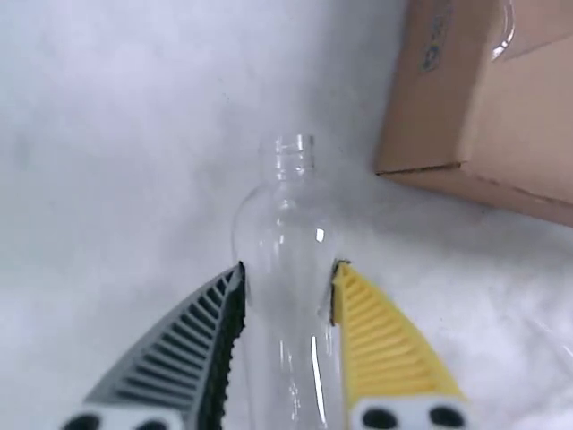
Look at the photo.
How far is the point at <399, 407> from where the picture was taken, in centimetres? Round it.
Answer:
approximately 8cm
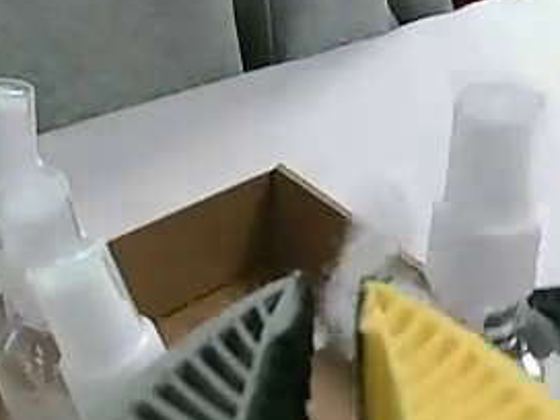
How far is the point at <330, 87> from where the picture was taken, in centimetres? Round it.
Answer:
approximately 63cm
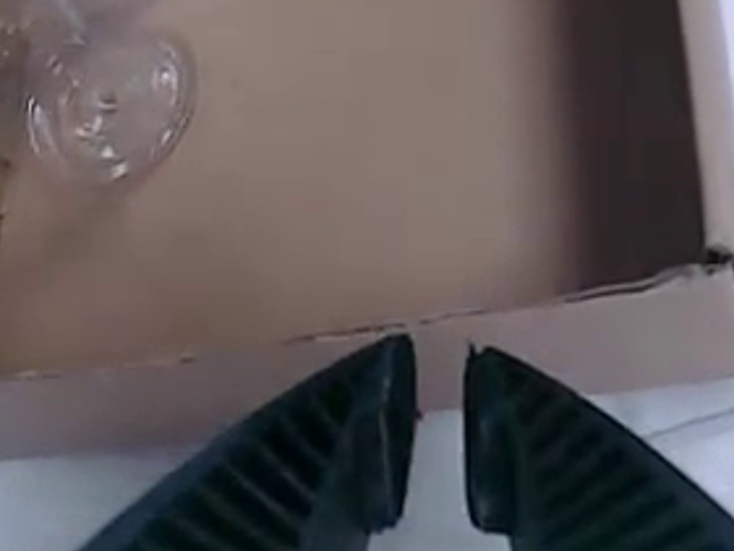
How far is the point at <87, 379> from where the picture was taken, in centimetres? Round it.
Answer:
approximately 18cm
